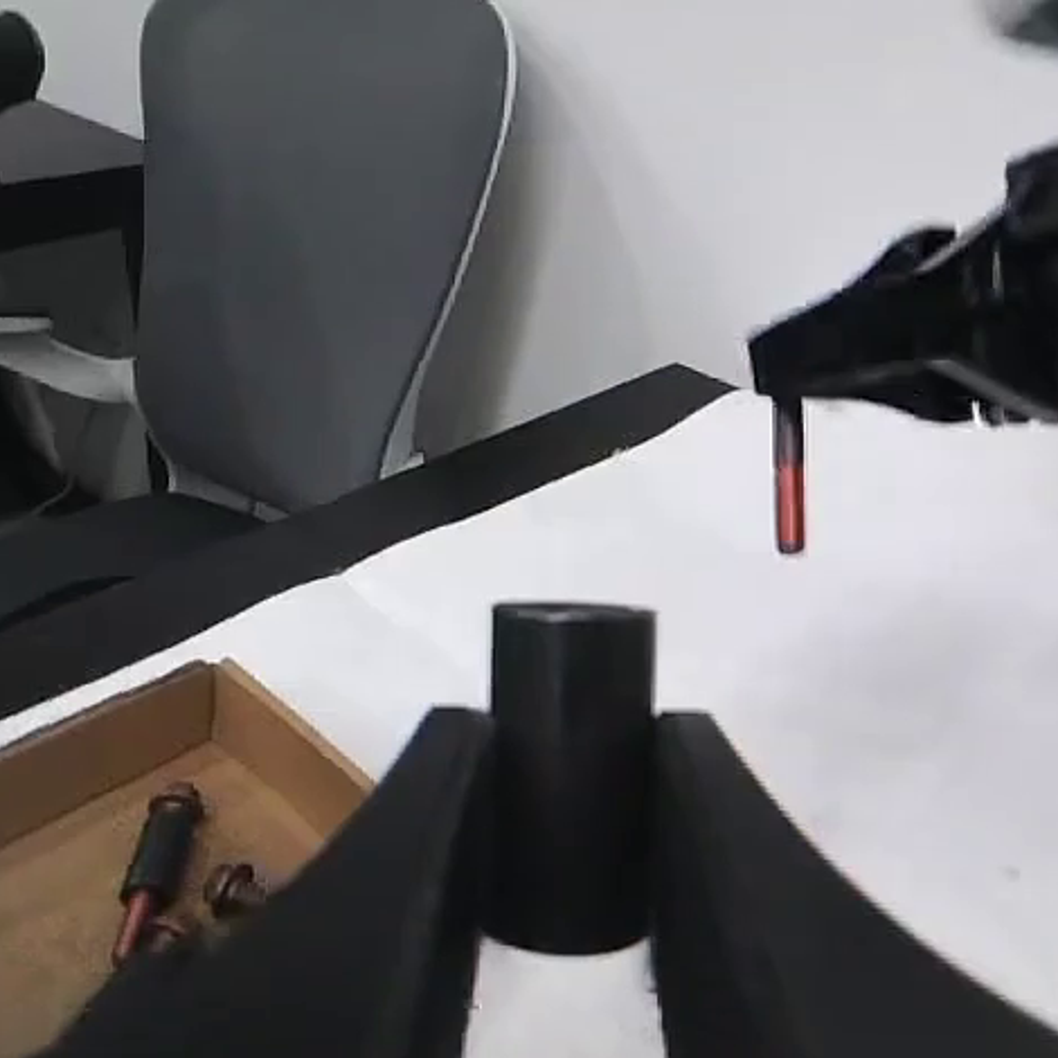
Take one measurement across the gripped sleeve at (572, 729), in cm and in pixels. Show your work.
Actual span ≈ 3.4 cm
Edges: (565, 955), (576, 604)
Span in the image = √((576 - 565)² + (955 - 604)²) = 351 px
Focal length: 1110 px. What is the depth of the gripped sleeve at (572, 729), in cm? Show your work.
Distance from the camera = focal length · actual span / span in the image = 1110 · 3.4 / 351 = 10.8 cm
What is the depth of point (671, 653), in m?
0.542
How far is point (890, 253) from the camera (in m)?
0.303
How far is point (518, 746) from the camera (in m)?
0.110
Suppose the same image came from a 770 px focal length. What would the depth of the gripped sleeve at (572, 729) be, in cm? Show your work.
Distance from the camera = focal length · actual span / span in the image = 770 · 3.4 / 351 = 7.5 cm
